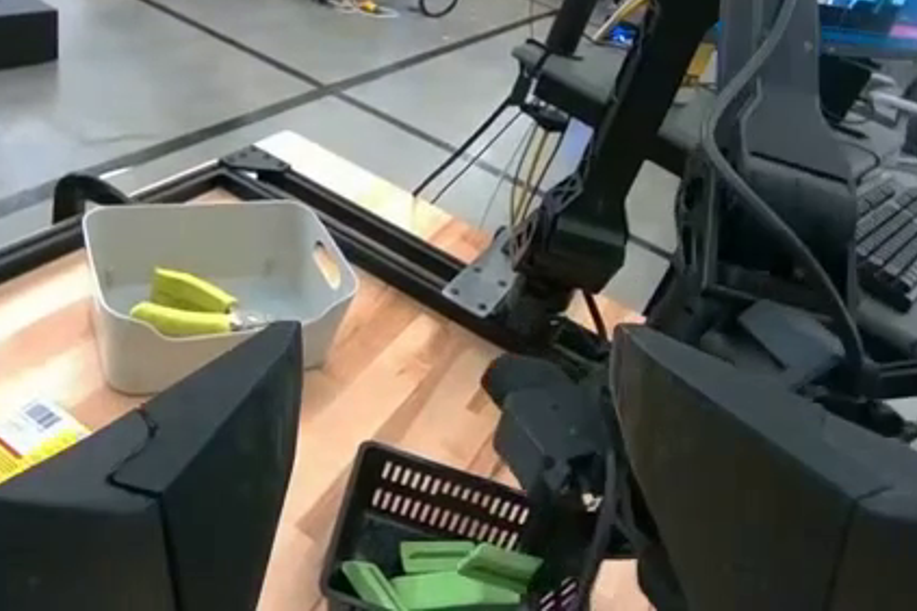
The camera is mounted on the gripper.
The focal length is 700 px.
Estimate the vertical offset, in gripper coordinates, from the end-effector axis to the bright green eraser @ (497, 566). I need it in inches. 11.6 inches down.
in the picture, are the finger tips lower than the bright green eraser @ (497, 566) No.
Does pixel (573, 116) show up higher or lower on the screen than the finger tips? Higher.
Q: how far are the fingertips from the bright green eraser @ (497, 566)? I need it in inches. ~15.2 inches.
